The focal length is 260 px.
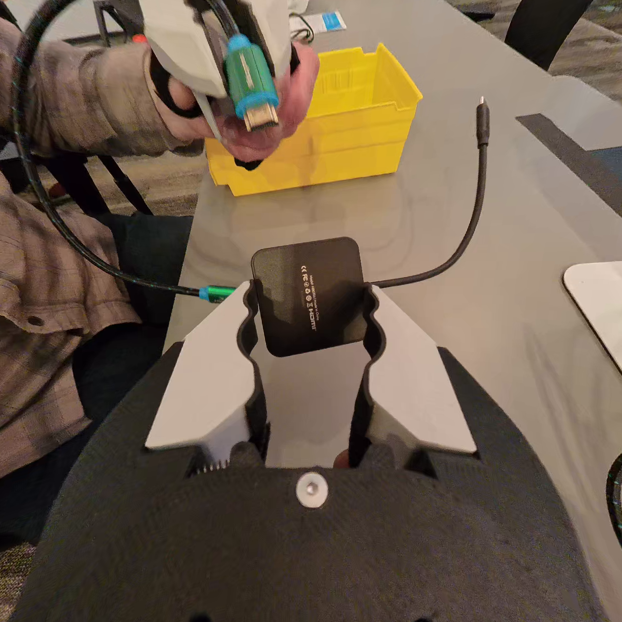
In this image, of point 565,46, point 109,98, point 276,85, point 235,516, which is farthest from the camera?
point 565,46

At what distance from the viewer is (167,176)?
1745 mm

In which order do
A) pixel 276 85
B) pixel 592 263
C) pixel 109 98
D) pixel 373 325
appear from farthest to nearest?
pixel 592 263, pixel 109 98, pixel 276 85, pixel 373 325

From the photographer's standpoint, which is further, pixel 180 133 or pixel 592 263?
pixel 592 263

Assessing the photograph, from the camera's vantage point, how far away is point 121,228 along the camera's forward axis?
39.8cm

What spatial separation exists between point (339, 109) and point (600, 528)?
0.637 m

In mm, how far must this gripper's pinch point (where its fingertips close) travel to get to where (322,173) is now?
321

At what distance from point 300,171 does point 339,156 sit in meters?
0.061

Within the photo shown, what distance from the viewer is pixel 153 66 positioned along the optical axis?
15.3 centimetres

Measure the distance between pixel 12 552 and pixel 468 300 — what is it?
4.568 ft

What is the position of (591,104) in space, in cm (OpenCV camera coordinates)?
(51.5, -37.9, 47.9)

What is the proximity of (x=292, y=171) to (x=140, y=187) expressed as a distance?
1.809m

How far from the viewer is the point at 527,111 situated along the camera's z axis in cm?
48.7

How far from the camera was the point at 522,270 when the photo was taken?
306mm

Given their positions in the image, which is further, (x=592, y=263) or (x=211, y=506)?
(x=592, y=263)

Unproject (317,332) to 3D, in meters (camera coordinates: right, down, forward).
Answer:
(0.004, 0.012, 0.149)

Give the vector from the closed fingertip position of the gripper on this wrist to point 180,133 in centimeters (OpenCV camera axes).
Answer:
(-13.1, -16.3, 10.9)

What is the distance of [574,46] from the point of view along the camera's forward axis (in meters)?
2.256

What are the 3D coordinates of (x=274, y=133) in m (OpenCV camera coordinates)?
(-0.027, -0.133, 0.196)

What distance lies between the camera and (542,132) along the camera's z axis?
1.466 ft

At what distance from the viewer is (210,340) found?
0.092 metres

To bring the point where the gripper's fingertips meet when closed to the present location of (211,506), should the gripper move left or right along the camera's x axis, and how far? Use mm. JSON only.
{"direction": "left", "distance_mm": 18}

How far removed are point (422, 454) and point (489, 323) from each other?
0.270m

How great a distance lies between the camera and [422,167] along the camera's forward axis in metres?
0.424

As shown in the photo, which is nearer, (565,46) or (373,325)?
(373,325)

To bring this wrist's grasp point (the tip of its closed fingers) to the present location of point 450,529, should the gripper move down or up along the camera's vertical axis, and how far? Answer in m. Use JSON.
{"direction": "down", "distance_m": 0.052}
